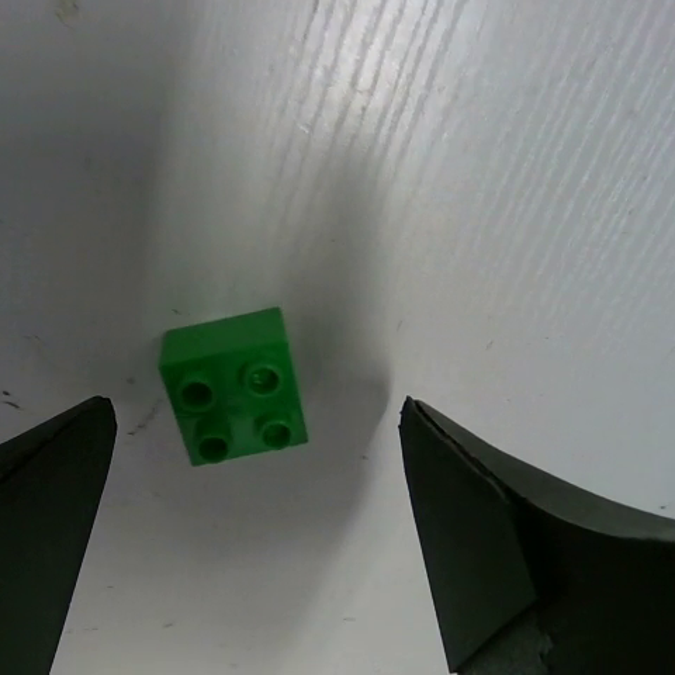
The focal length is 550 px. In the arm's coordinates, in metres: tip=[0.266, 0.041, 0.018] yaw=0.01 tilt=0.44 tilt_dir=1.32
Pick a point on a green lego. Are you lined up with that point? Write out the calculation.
Green lego: pixel (227, 369)
Spot straight below the gripper: (255, 406)
Gap right in the image ≈ -0.008 m
Gap up in the image ≈ 0.017 m
Image right, in the arm's axes = (cos(yaw), sin(yaw)) = (cos(0.01), sin(0.01)) = (1.000, 0.010)
Image up, in the arm's axes = (-sin(yaw), cos(yaw)) = (-0.010, 1.000)
Move = gap right × image right + gap up × image up = -0.008 × (1.000, 0.010) + 0.017 × (-0.010, 1.000) = (-0.008, 0.017) m
Target = tip + move = (0.266, 0.041) + (-0.008, 0.017) = (0.258, 0.058) m
Distance to move = √((-0.008)² + 0.017²) = 0.019 m
Lined up (within 0.02 m)? 0.019 < 0.02, so yes
